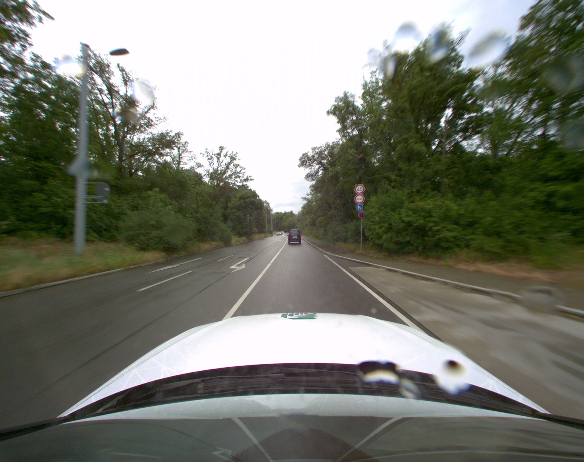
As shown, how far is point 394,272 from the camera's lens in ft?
26.4

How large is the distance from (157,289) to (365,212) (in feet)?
36.1

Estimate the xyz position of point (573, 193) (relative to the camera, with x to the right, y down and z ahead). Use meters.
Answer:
(9.09, -1.16, 7.16)

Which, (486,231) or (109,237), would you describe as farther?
(109,237)

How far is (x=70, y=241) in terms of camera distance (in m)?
14.8

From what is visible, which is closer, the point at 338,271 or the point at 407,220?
the point at 338,271

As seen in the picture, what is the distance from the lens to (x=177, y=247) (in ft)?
43.2

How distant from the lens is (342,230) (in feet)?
63.0

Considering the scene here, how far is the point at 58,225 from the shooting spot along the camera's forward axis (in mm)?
14430

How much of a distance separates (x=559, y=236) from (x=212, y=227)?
2341cm

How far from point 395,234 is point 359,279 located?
5.29 meters

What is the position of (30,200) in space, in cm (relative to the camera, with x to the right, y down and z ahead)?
(-1673, -184, 1379)

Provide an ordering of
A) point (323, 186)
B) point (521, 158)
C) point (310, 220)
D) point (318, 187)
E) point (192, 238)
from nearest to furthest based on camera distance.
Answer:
point (521, 158), point (192, 238), point (323, 186), point (318, 187), point (310, 220)

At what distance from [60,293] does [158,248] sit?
5905 mm

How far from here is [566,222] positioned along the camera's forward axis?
24.1ft

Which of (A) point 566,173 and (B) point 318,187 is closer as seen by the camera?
(A) point 566,173

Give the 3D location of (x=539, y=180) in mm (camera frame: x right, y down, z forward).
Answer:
(9543, -1916, 8547)

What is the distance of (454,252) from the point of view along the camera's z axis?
9214mm

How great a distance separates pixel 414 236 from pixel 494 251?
9.93 ft

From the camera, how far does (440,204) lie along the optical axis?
10.2 metres

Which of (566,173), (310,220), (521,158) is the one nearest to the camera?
(566,173)

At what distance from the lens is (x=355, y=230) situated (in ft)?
55.3

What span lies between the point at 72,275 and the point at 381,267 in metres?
11.1
